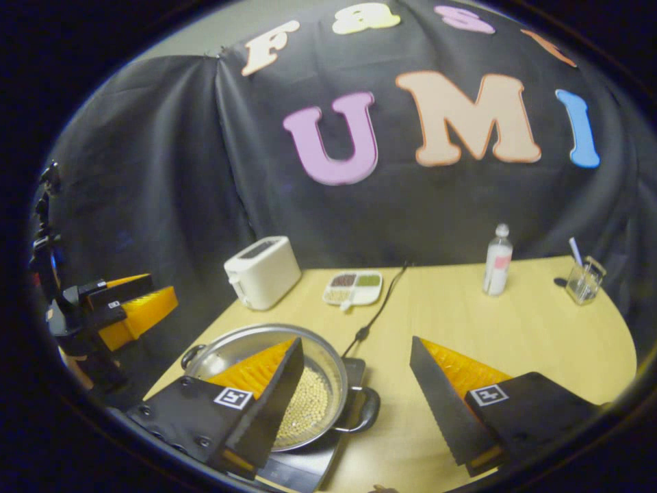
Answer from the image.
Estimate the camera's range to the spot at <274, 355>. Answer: The spot at <274, 355> sits about 12.0 centimeters away.
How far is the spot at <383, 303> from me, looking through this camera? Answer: Somewhere near 52.9 centimeters.
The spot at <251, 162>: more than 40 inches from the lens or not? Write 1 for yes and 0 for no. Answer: 0
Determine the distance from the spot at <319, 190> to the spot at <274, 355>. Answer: It's about 61.9 centimeters.
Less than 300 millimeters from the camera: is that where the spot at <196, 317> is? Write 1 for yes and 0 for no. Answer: 0
